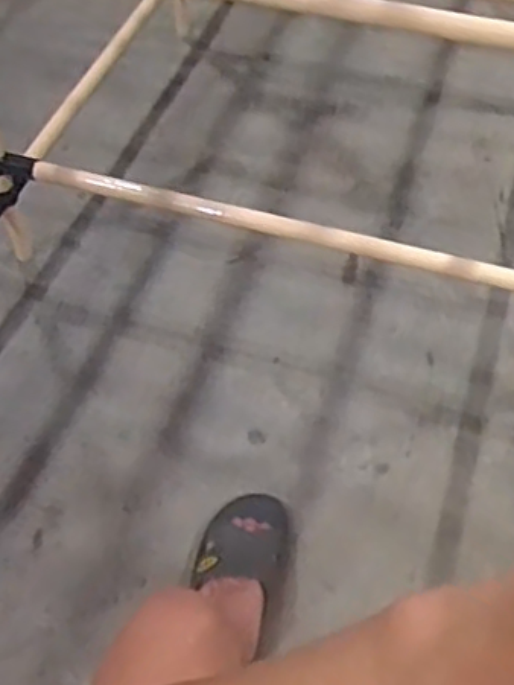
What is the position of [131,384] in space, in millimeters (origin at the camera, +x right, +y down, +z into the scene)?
(-176, 56, 1231)

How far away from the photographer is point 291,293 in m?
1.338

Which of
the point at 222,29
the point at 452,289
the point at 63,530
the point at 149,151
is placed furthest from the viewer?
the point at 222,29

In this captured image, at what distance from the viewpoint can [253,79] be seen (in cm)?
163.0

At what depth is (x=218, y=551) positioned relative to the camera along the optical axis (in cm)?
105.4

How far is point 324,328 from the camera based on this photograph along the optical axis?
51.11 inches

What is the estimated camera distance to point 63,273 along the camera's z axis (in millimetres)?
1314

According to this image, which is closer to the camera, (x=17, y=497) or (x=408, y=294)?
(x=17, y=497)

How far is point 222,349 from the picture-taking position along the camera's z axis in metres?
1.260

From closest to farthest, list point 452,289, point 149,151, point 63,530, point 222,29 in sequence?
point 63,530
point 452,289
point 149,151
point 222,29

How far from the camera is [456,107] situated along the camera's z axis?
1.625 meters

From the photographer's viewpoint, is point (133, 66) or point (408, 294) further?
point (133, 66)

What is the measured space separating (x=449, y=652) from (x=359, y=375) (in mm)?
1009

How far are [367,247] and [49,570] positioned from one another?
55.5cm

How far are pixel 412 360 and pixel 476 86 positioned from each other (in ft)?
2.274

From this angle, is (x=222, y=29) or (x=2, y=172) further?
(x=222, y=29)

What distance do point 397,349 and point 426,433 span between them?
0.131 m

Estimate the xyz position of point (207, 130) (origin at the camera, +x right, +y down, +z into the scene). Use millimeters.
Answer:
(-90, -385, 1537)

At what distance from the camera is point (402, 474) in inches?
46.11

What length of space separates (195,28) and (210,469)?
3.095 ft

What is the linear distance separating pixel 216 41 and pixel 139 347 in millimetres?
740

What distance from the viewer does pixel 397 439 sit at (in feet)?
3.909

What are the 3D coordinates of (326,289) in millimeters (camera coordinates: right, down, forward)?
(108, -83, 1350)
